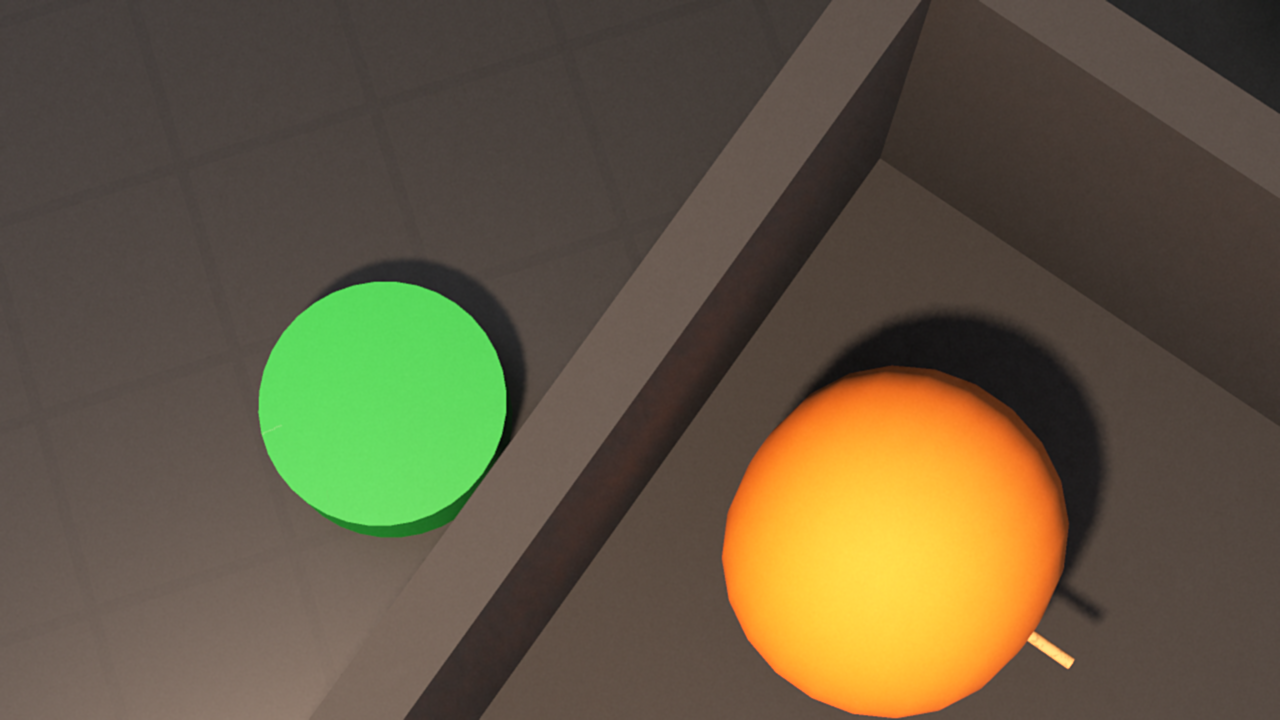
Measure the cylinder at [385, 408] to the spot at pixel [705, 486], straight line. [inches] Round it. ~3 inches
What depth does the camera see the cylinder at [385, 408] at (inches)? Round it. It's about 20 inches away.
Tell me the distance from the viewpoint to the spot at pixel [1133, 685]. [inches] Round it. That's 20 inches.
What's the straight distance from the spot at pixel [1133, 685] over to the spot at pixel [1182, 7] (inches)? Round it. They're about 6 inches apart.
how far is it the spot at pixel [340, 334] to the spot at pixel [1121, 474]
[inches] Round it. Looks like 7 inches.
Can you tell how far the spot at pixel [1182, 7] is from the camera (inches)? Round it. It's about 21 inches away.
